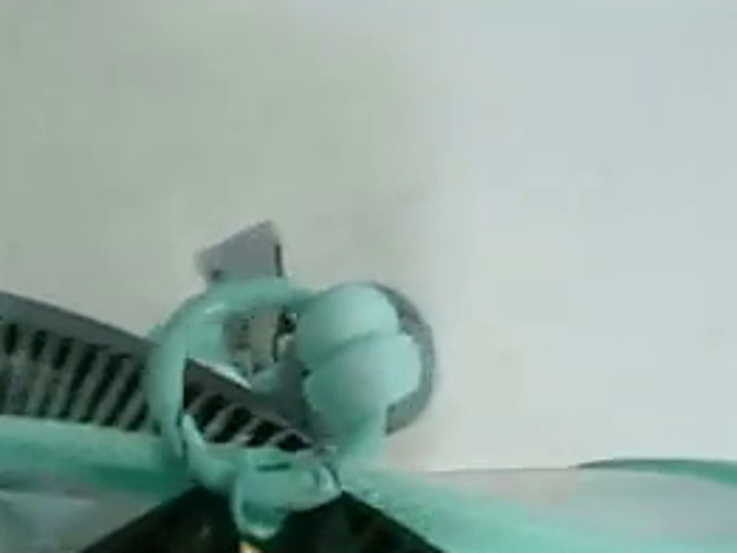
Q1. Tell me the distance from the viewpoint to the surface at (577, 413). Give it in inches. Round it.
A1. ~14 in.

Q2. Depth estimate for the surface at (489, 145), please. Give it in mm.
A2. ~362 mm.

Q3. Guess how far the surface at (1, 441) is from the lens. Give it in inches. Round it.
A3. ~6 in.

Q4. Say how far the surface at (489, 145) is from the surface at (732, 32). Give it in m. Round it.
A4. ~0.09 m.

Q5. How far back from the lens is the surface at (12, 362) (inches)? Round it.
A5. ~6 in.

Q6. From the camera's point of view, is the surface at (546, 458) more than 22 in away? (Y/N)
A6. N.

